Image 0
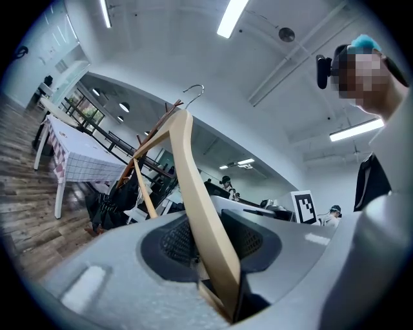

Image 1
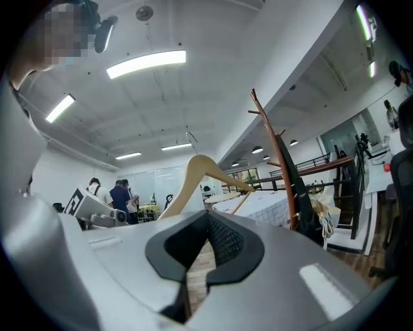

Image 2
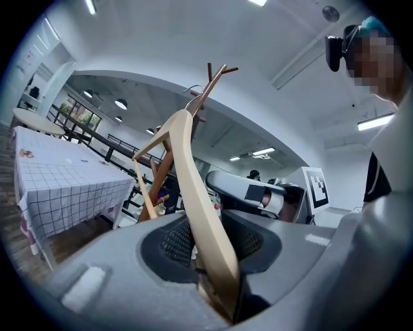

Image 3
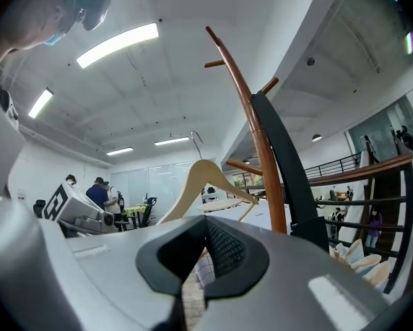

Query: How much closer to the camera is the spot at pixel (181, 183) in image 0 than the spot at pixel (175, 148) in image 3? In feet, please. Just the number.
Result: 15
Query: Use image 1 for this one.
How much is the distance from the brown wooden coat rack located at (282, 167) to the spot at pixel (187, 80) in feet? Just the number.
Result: 9
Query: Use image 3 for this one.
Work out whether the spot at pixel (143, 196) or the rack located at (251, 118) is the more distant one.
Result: spot at pixel (143, 196)
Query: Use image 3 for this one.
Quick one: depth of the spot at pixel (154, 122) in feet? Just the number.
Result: 12
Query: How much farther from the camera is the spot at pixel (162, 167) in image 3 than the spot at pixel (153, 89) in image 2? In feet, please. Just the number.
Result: 4
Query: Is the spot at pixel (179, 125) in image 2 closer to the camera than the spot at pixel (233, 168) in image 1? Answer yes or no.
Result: yes
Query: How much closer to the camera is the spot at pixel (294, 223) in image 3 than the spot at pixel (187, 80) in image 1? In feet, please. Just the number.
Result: 6
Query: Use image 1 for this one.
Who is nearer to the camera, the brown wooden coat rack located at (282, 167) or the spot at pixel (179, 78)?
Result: brown wooden coat rack located at (282, 167)
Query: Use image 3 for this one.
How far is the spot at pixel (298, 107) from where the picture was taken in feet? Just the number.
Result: 10
